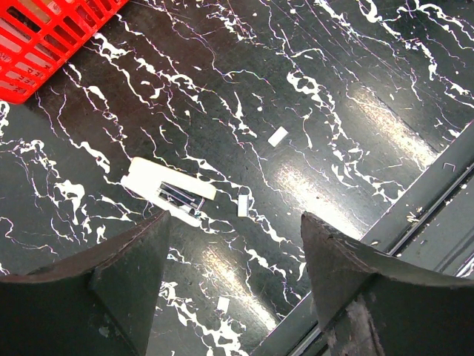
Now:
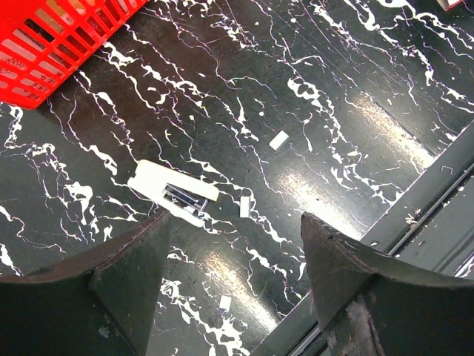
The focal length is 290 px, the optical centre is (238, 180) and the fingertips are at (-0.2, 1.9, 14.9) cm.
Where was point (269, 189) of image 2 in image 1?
[268, 187]
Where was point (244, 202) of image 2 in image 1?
[242, 201]
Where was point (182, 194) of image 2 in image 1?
[178, 193]
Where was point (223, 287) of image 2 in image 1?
[220, 288]
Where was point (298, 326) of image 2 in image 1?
[298, 327]
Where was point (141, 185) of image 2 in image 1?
[134, 183]
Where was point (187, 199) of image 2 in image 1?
[182, 197]
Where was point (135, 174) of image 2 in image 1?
[129, 172]
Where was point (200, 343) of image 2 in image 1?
[197, 346]
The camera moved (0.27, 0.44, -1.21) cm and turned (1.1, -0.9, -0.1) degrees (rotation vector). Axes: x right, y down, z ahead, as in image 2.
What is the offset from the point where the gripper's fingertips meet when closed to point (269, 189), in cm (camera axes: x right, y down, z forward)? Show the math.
Match in image 1: (268, 187)
Lens distortion: small
Corrected for the turn = (268, 187) rotated by (-1.1, 0.9, 0.1) degrees = (273, 193)
Shift in x = 273 − 269 = 4 px, too small to triangulate
Depth by eye ≈ 36.1 cm
Right of the camera = (x − centre x) × depth / focal length = (269 − 238) × 36.1 / 290 = 3.9 cm
Down from the camera = (y − centre y) × depth / focal length = (189 − 180) × 36.1 / 290 = 1.1 cm
Offset = (right, down, depth) − fingertips = (3.9, 1.1, 36.1) − (-0.2, 1.9, 14.9) = (4.1, -0.8, 21.2) cm
Would the fingertips close on that exact spot? no
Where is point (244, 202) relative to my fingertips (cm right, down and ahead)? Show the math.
Match in image 1: (242, 201)
Lens distortion: small
Corrected for the turn = (242, 201) rotated by (-1.1, 0.9, 0.1) degrees = (247, 207)
Shift in y = 207 − 202 = 5 px, too small to triangulate
Depth by eye ≈ 35.9 cm
Right of the camera = (x − centre x) × depth / focal length = (244 − 238) × 35.9 / 290 = 0.7 cm
Down from the camera = (y − centre y) × depth / focal length = (202 − 180) × 35.9 / 290 = 2.7 cm
Offset = (right, down, depth) − fingertips = (0.7, 2.7, 35.9) − (-0.2, 1.9, 14.9) = (0.9, 0.8, 21.0) cm
Would the fingertips close on that exact spot? no
